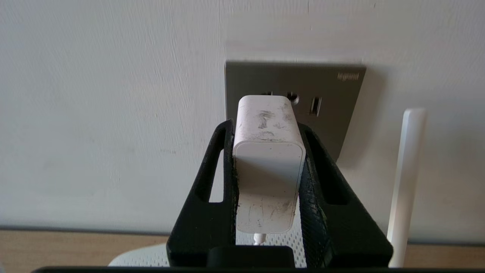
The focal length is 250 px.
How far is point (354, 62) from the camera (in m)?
0.157
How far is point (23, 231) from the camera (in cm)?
27.6
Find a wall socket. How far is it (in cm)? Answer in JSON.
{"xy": [326, 95], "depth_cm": 16.3}
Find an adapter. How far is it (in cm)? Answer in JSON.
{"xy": [267, 159], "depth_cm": 9.8}
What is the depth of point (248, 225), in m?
0.119
